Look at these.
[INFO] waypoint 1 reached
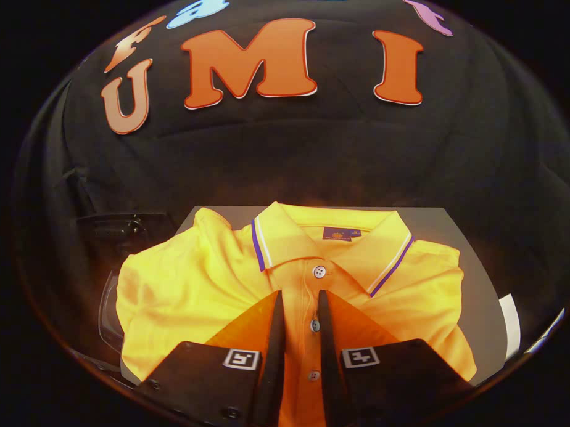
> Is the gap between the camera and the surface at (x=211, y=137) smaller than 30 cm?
no
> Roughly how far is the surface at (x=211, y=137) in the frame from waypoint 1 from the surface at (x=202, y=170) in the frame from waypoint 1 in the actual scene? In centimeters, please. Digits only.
14.0
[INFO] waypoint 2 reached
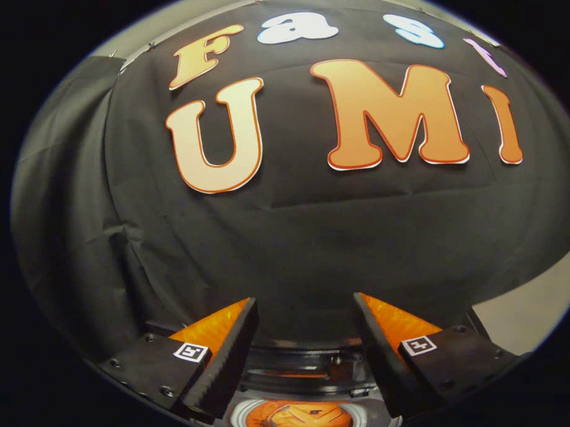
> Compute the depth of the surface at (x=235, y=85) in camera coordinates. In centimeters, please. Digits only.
41.9
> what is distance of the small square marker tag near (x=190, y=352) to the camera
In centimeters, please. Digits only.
6.1
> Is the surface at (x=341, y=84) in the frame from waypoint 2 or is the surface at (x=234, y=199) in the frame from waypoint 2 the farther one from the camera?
surface at (x=234, y=199) in the frame from waypoint 2
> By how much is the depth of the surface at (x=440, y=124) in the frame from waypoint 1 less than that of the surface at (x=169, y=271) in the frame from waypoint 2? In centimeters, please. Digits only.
18.9
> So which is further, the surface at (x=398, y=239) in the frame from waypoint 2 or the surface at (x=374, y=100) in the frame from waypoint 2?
surface at (x=398, y=239) in the frame from waypoint 2
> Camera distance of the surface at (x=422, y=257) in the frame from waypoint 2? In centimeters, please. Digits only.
44.3
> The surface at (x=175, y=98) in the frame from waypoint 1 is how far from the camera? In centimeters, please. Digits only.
45.3
